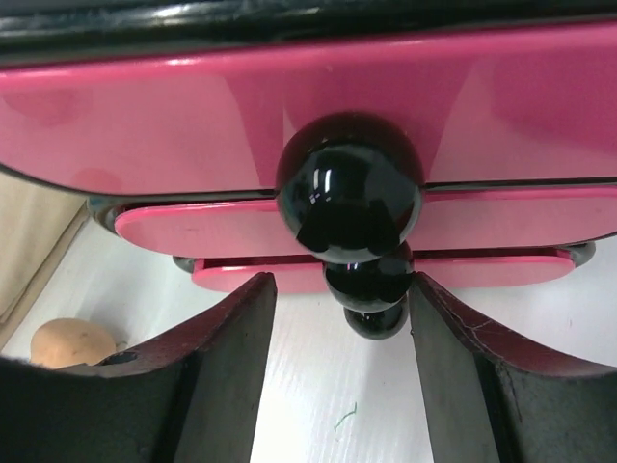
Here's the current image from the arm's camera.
Which is more near to the fingers, the black knob at (349, 197) or the beige cloth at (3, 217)? Of the two candidates, the black knob at (349, 197) and the beige cloth, the one nearest the TCP is the black knob.
teleop check: sideways distance from claw to the pink drawer at (527, 217) in cm? For the fingers to line up with the pink drawer at (527, 217), the hand should shift 5.8 cm right.
